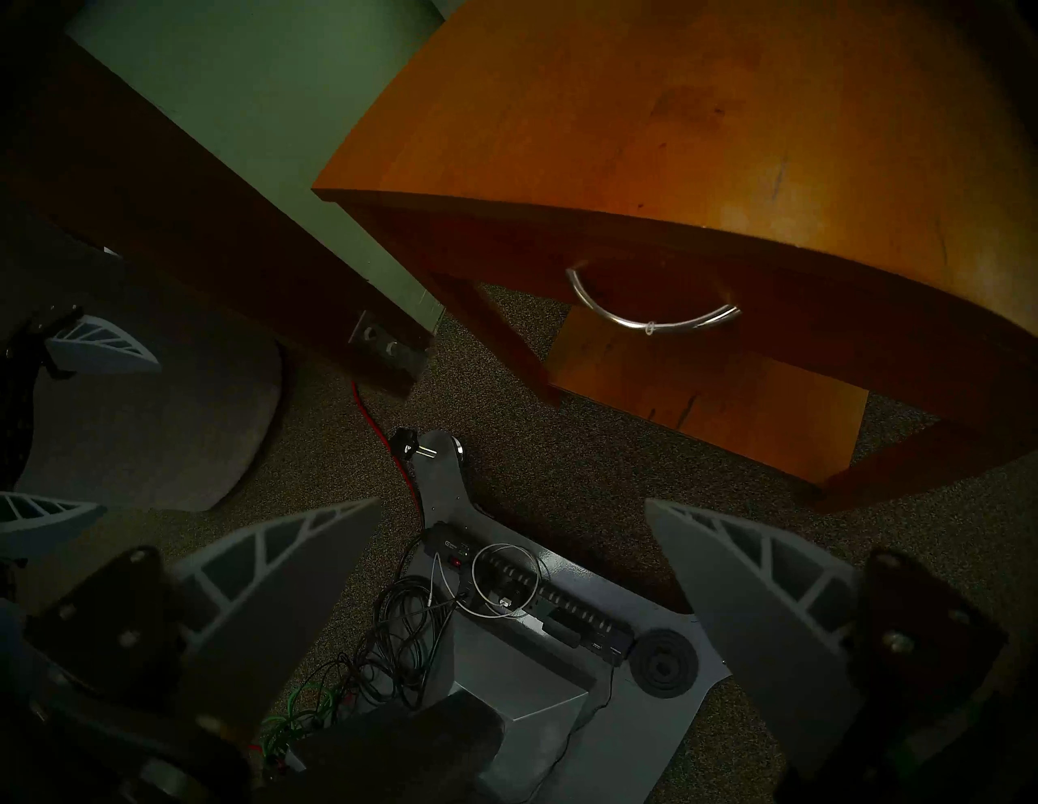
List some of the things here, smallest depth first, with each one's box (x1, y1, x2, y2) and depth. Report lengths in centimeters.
1. wooden nightstand: [314, 0, 1038, 511], 14.5 cm
2. black power strip: [424, 523, 635, 667], 54.3 cm
3. metal wall outlet: [349, 310, 427, 380], 82.4 cm

